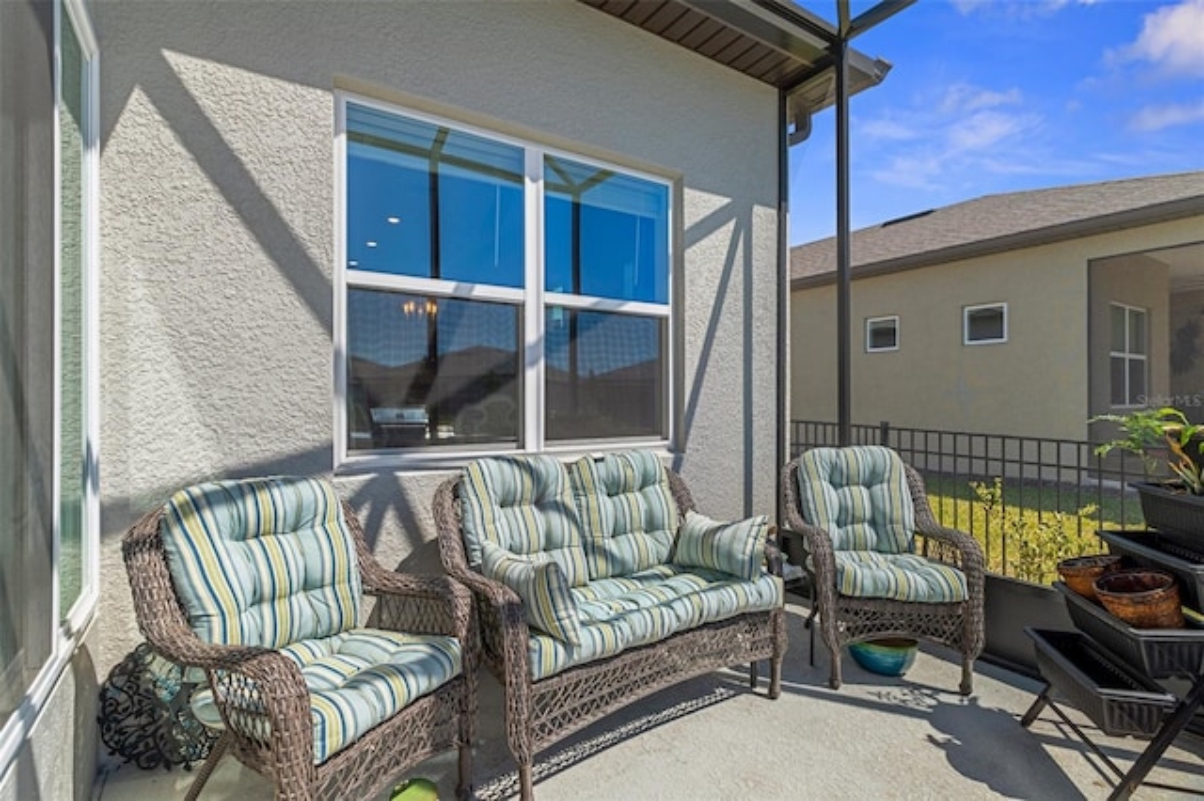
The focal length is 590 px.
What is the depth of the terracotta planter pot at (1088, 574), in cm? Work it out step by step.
Opposite edges: (1055, 567), (1120, 567)
True size ≈ 28.5 cm
Apparent size = 1120 - 1055 = 65 px
Distance = focal length · true size / apparent size = 590 · 28.5 / 65 = 258.7 cm
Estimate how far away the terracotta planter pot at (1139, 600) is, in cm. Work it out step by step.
Opposite edges: (1097, 599), (1181, 600)
True size ≈ 32.1 cm
Apparent size = √((1181 - 1097)² + (600 - 599)²) = 84 px
Distance = focal length · true size / apparent size = 590 · 32.1 / 84 = 225.5 cm
